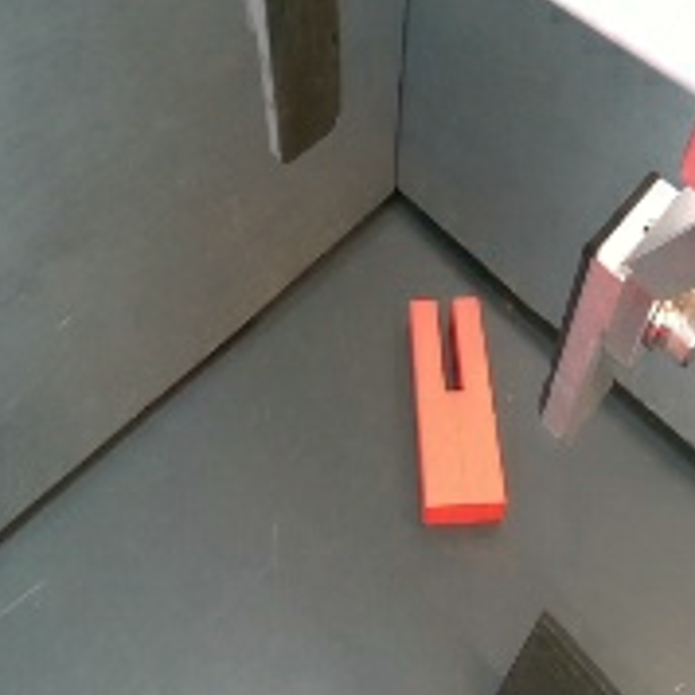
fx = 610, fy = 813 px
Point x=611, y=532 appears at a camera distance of 29.5 cm.
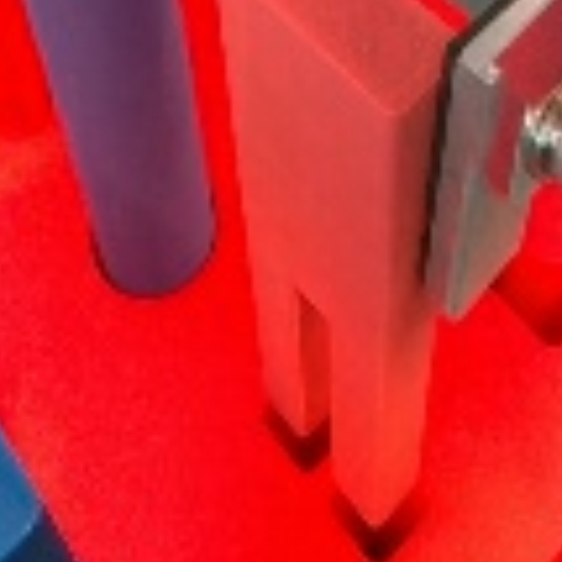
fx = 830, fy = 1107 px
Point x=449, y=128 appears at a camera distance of 11.3 cm.
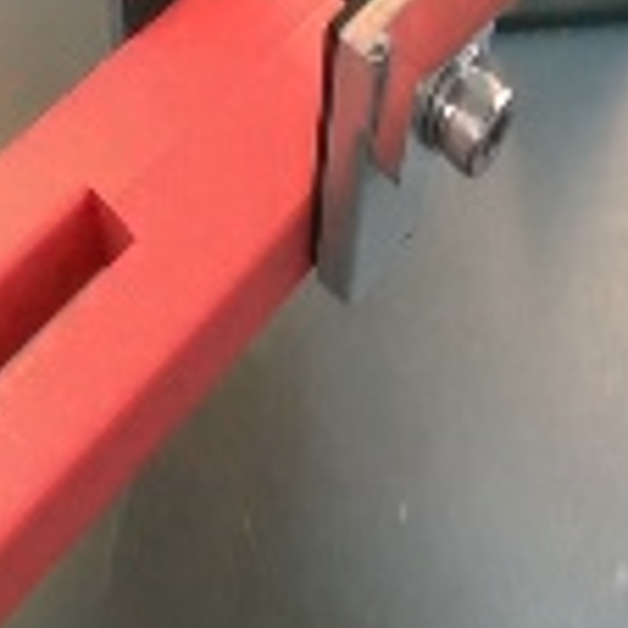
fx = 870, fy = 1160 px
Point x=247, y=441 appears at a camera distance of 18.6 cm.
